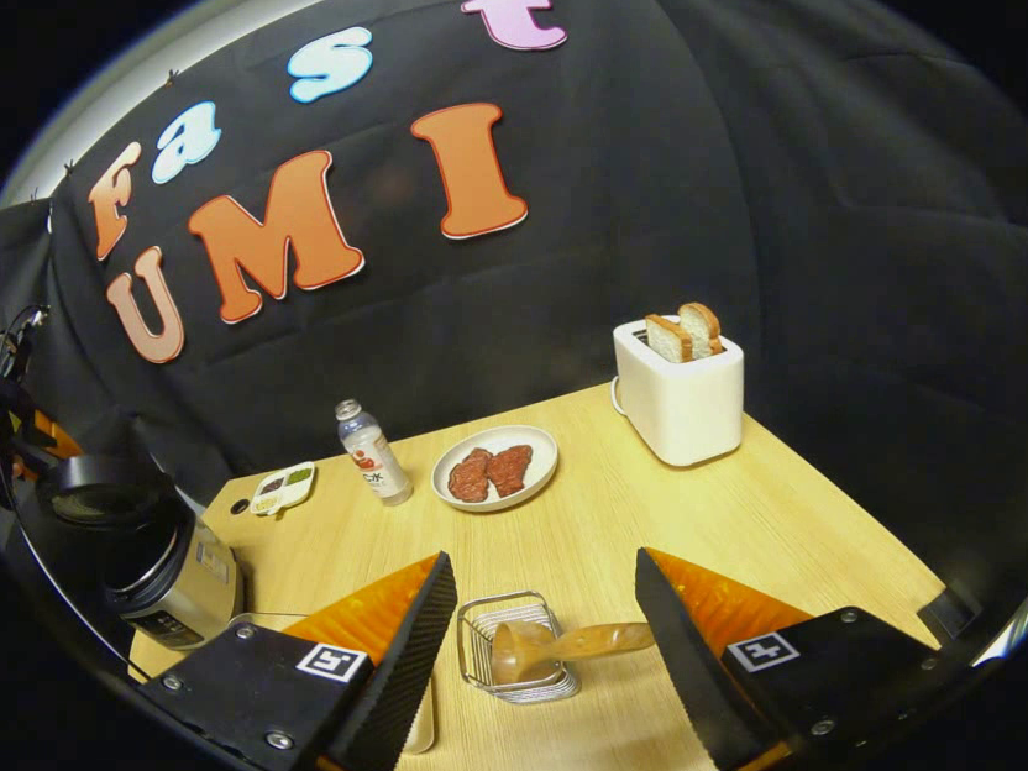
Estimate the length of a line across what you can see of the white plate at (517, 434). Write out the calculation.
Physical size ≈ 20.3 cm
Edges: (432, 487), (557, 451)
Size in the image = √((557 - 432)² + (487 - 451)²) = 130 px
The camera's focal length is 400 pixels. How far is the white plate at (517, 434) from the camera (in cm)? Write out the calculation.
Distance from the camera = focal length × physical size / size in the image = 400 × 20.3 / 130 = 62.5 cm
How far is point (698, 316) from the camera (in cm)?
46.3
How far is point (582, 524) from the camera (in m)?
0.451
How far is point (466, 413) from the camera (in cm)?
82.7
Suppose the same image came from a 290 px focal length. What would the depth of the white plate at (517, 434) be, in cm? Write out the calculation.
Distance from the camera = focal length × physical size / size in the image = 290 × 20.3 / 130 = 45.3 cm
